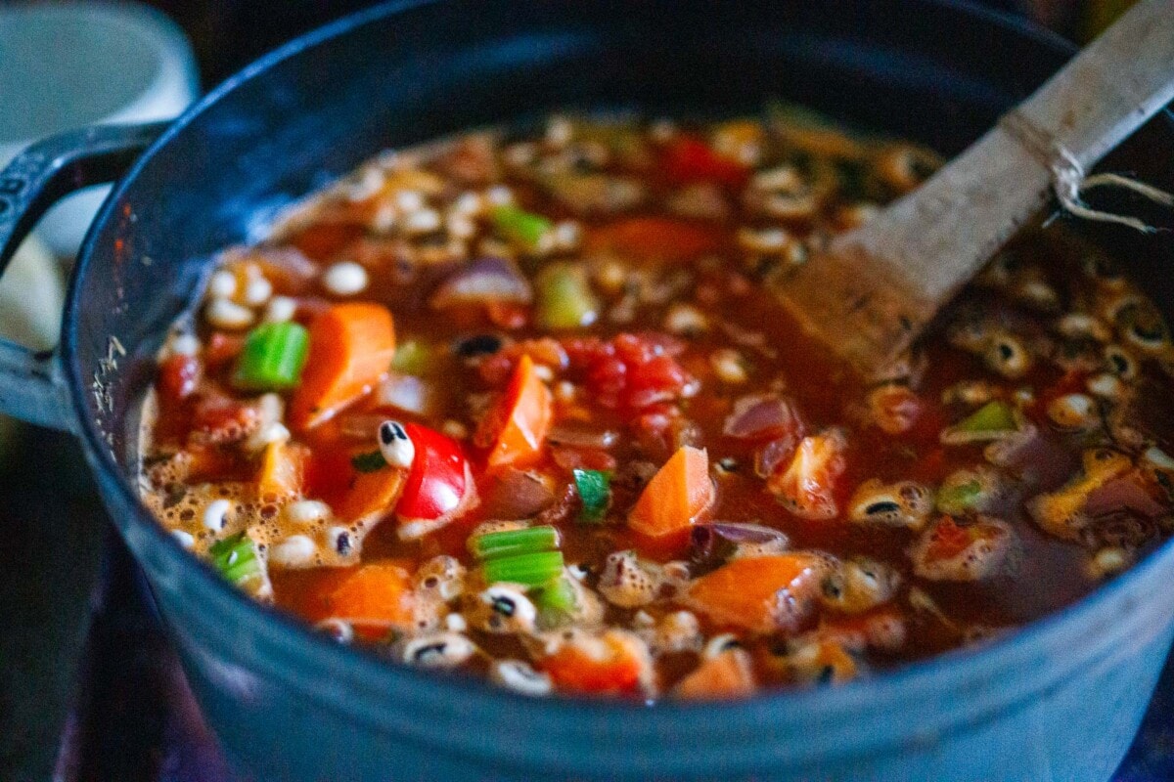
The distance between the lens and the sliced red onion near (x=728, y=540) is 36cm.
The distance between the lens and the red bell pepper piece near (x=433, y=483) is 37cm.
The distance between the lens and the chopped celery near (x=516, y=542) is 36cm.
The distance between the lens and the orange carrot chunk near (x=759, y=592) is 34cm.
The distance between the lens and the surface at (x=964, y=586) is 35cm.
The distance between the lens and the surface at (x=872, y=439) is 39cm.
